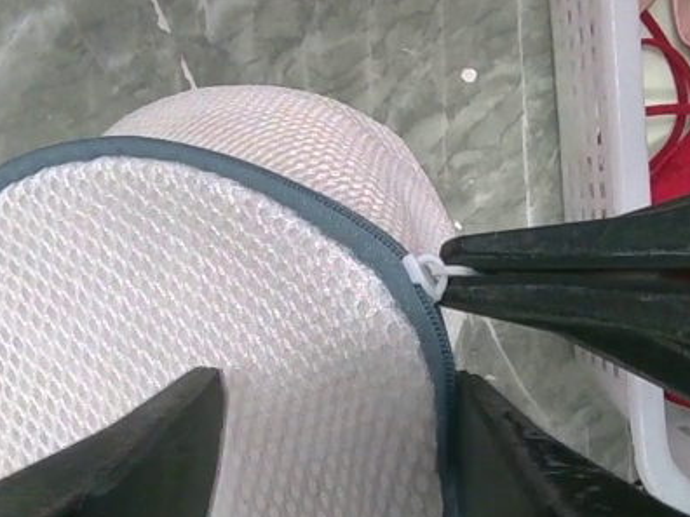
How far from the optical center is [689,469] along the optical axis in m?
0.27

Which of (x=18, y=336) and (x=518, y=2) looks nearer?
(x=18, y=336)

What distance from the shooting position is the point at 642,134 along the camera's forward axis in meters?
0.25

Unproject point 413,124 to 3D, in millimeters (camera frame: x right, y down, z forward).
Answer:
(31, -60, 340)

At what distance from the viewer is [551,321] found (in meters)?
0.14

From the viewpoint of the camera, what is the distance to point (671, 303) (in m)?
0.12

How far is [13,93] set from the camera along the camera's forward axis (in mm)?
297

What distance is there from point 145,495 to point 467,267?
76mm

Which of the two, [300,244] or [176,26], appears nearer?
[300,244]

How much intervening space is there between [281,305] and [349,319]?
1.4cm

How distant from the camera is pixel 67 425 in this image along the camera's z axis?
150mm

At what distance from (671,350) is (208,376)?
92 mm

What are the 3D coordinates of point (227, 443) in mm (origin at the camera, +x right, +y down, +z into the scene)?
(-23, 36, 146)

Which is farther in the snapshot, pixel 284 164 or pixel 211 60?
pixel 211 60

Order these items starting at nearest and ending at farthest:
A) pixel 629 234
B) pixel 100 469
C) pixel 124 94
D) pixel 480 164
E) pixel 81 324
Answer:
pixel 100 469
pixel 629 234
pixel 81 324
pixel 124 94
pixel 480 164

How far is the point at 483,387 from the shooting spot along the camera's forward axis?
12.9 cm

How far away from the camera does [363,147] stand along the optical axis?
0.18 metres

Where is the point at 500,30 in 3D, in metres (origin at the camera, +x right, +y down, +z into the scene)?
(0.072, -0.105, 0.349)

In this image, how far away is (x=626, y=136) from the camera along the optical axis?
248mm

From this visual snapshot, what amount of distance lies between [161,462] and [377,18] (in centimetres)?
27.1

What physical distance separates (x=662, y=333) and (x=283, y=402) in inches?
2.76

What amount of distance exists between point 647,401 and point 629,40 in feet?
0.40

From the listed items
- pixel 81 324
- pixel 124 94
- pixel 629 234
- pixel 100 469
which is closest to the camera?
pixel 100 469
